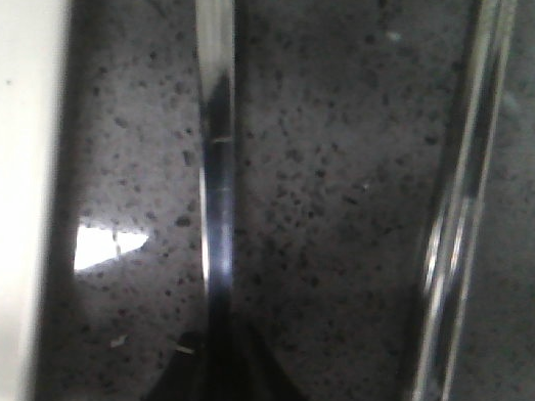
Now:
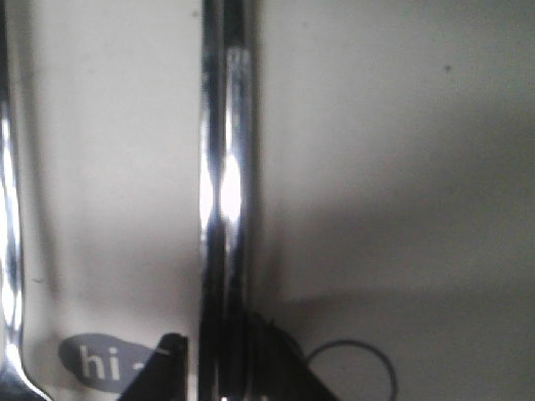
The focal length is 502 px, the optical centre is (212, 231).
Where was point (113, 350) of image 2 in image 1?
out of view
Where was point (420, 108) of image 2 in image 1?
out of view
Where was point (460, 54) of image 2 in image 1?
out of view
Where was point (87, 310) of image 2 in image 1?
out of view
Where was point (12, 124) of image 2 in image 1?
out of view
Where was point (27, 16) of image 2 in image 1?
out of view
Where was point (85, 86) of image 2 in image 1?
out of view
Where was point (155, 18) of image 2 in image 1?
out of view
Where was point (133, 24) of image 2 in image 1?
out of view
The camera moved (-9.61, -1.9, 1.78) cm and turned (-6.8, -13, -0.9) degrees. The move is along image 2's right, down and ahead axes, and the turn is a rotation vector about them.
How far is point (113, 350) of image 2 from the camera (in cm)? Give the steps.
Match in image 1: out of view, so can't triangulate
Depth ≈ 13.8 cm
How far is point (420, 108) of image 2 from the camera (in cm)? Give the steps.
Match in image 1: out of view, so can't triangulate
Depth ≈ 10.4 cm
